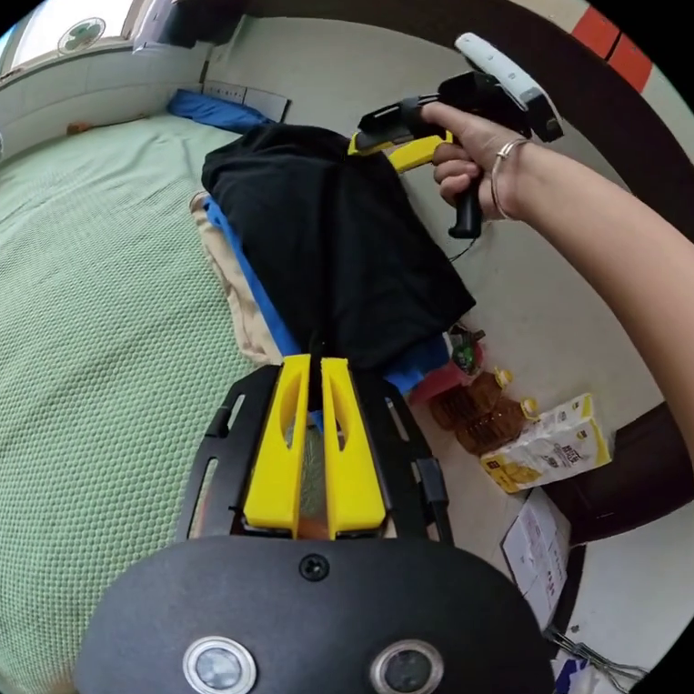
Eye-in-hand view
Prompt: Range to point column 433, row 406?
[A] 1176 millimeters [B] 2138 millimeters
Response: [A]

Prompt: If I'm looking through this camera, how far away is point column 164, row 521?
[A] 164 millimeters [B] 108 millimeters [C] 248 millimeters
Response: [A]

Prompt: Say whether point column 132, row 451 sits closer to the lens than point column 111, row 348 does.
[A] Yes [B] No
Response: [A]

Prompt: Measure how far point column 111, row 348 and point column 164, row 521 are from each other.
[A] 128 millimeters [B] 82 millimeters [C] 199 millimeters
Response: [C]

Prompt: At what distance from the camera does point column 524, row 526 appear?
[A] 1062 millimeters [B] 1912 millimeters
Response: [A]

Prompt: Estimate how far from the lens point column 508, row 495 is.
[A] 729 millimeters [B] 1134 millimeters
Response: [B]

